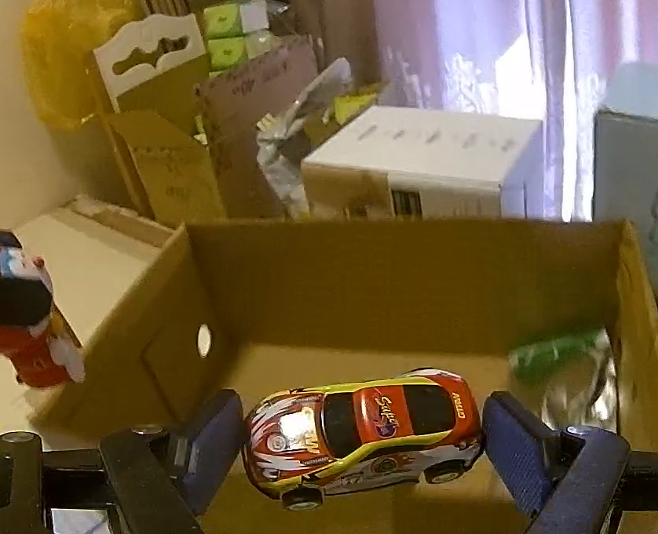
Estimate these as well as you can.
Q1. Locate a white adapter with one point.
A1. I don't see the white adapter anywhere in the frame.

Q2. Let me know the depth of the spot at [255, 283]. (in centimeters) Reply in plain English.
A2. The depth is 47.3 centimetres.

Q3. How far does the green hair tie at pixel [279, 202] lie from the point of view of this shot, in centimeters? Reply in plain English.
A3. There isn't a green hair tie in this view.

